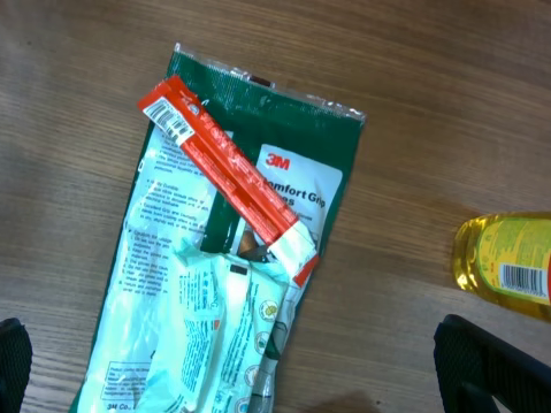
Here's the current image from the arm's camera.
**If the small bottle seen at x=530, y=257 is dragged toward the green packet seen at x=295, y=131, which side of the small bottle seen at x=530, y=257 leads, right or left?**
left

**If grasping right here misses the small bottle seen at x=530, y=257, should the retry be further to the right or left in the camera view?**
right

